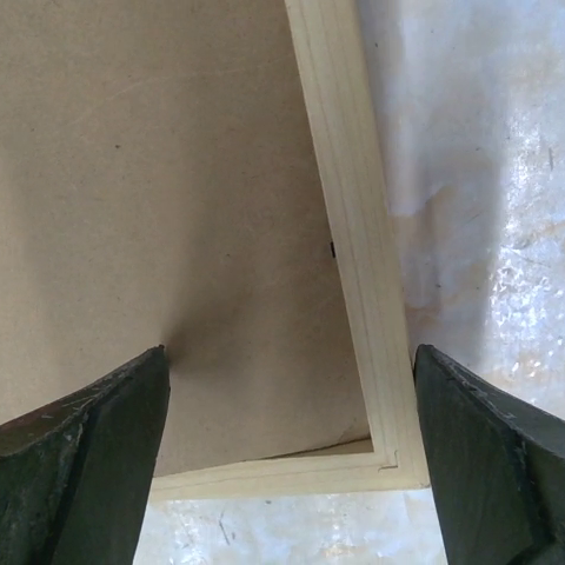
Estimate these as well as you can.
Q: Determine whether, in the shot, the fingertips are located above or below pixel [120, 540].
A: Above.
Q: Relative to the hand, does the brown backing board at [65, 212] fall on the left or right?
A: Left.
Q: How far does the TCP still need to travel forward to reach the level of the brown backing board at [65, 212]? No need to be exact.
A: 4cm.
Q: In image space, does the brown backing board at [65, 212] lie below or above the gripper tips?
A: Above.
